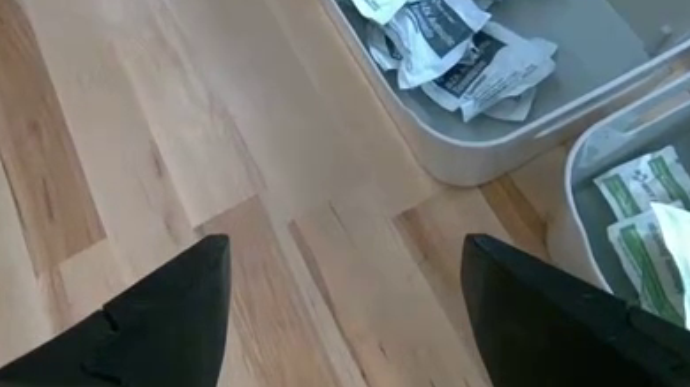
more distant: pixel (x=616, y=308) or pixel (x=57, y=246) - pixel (x=57, y=246)
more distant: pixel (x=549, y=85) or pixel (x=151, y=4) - pixel (x=151, y=4)
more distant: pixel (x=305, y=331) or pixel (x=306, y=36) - pixel (x=306, y=36)
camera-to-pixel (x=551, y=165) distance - 28.0 cm
